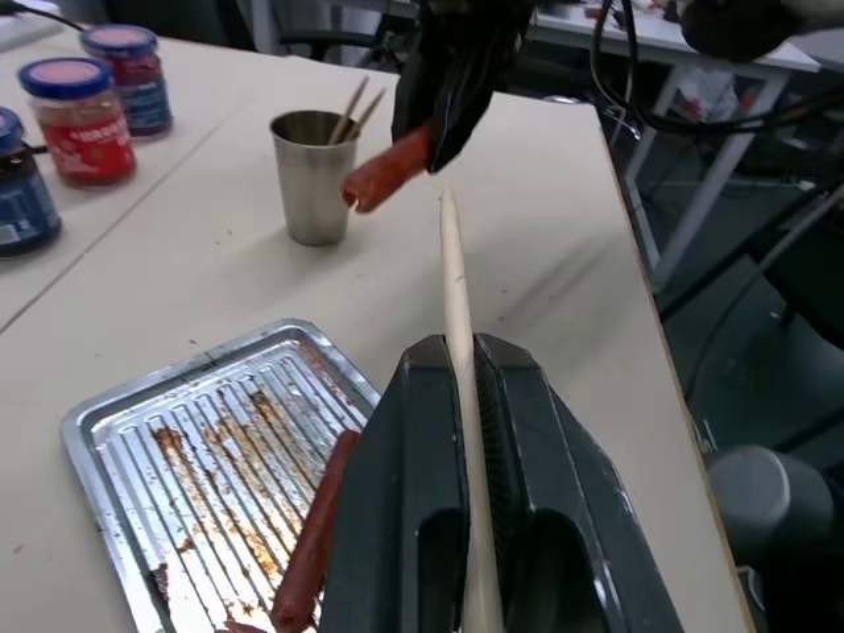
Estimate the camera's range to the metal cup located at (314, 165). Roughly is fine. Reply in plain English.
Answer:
35 centimeters, roughly.
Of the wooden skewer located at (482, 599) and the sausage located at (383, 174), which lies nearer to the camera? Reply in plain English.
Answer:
The wooden skewer.
